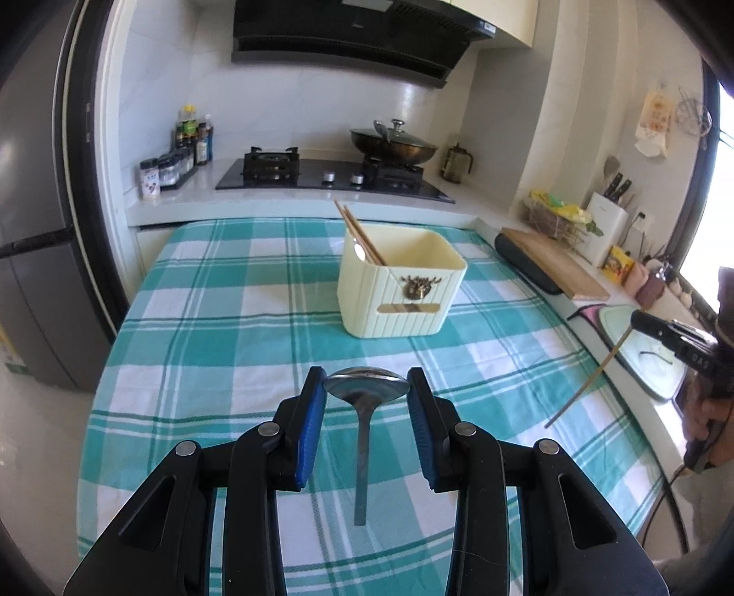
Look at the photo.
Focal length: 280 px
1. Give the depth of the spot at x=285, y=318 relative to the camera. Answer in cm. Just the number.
41.1
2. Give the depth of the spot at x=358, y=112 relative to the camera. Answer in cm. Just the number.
100.3
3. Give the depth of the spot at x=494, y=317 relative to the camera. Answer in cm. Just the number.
50.2
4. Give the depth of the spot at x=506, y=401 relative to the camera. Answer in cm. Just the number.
35.2
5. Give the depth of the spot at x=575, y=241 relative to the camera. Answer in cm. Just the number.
79.4
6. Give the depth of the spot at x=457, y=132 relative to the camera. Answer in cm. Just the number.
114.0
